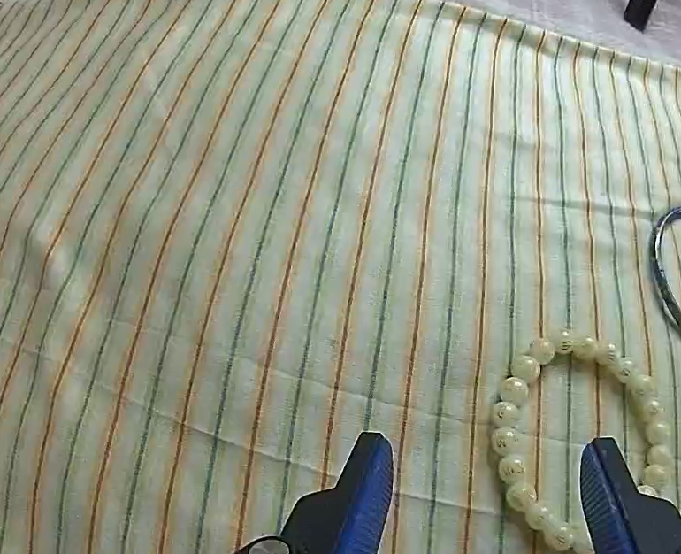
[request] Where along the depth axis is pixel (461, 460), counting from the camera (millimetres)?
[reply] About 130 mm
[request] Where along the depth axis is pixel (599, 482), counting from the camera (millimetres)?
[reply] About 89 mm
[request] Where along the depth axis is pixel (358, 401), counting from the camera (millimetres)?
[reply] About 136 mm
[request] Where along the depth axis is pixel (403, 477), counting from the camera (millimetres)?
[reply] About 128 mm
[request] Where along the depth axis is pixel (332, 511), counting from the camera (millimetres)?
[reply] About 85 mm
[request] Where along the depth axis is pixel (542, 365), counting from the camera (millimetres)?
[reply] About 145 mm
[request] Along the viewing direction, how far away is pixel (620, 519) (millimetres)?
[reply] About 76 mm
